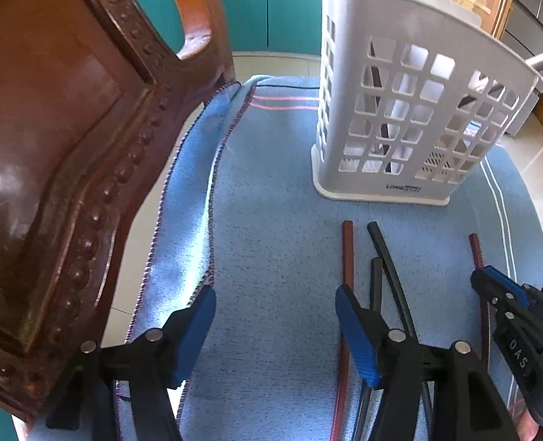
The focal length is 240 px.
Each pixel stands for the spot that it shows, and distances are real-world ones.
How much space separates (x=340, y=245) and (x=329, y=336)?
65mm

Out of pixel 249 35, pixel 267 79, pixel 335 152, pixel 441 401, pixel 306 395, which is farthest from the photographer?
pixel 249 35

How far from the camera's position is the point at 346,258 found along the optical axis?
157mm

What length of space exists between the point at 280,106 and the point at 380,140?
13.7 centimetres

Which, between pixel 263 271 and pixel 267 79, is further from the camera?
pixel 267 79

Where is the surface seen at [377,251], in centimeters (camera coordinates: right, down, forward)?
(7.9, 2.3, 16.3)

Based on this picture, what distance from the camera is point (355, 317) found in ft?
0.291

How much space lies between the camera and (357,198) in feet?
0.598

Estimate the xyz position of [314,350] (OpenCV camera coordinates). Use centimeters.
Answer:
(2.7, 8.0, 13.0)

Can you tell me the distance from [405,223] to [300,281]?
0.330 ft

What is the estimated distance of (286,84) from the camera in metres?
0.247

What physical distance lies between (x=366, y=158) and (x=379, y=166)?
0.052ft

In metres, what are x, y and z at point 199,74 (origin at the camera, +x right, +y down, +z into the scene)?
(-0.055, -0.112, 0.152)

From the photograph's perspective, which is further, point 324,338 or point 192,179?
point 192,179

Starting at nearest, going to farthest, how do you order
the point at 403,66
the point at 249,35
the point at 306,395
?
1. the point at 403,66
2. the point at 306,395
3. the point at 249,35

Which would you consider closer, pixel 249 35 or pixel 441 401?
pixel 441 401

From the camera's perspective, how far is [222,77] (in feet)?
0.626

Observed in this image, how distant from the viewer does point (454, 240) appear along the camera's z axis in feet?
0.533

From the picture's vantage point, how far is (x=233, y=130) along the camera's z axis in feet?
0.666

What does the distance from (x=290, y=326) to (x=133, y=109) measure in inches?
6.13

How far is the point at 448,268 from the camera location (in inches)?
5.96

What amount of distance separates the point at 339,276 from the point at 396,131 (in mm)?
102

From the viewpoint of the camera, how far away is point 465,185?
0.615 ft
